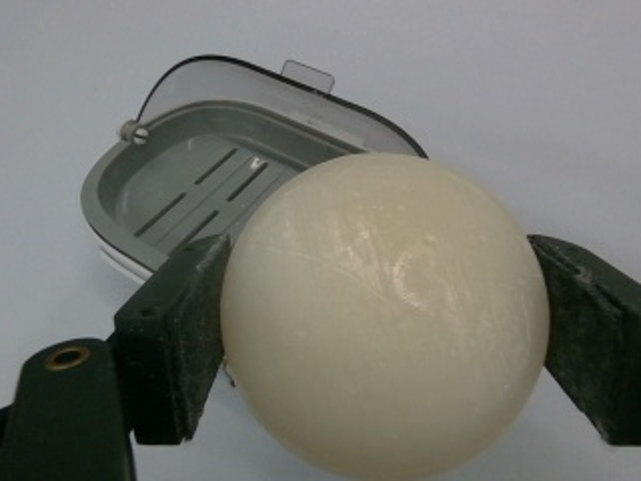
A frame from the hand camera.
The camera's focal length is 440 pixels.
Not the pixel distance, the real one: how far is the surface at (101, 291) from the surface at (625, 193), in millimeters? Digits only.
237
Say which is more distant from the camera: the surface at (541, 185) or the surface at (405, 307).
surface at (541, 185)
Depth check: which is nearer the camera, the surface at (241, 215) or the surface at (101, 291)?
surface at (241, 215)
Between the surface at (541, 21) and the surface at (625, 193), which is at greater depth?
surface at (541, 21)
